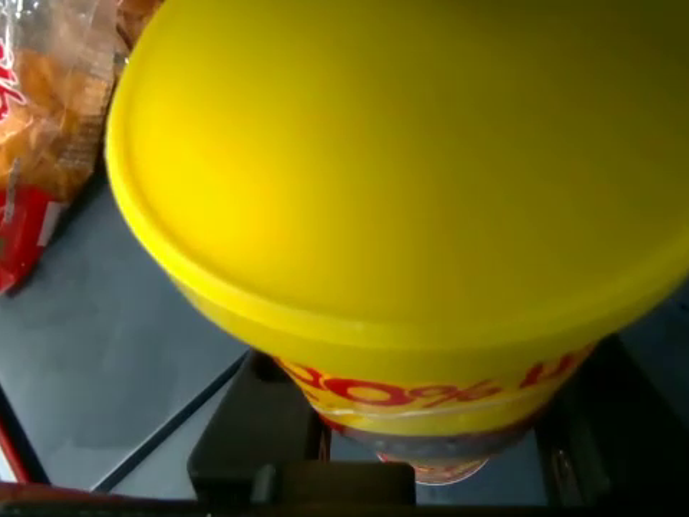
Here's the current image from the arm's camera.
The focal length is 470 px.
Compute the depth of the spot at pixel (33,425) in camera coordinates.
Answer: 27.0 centimeters.
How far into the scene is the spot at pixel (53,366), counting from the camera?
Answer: 28.6 centimeters.
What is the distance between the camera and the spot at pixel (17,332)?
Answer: 30.3 centimeters.
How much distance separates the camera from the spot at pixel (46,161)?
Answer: 31.0 centimeters.
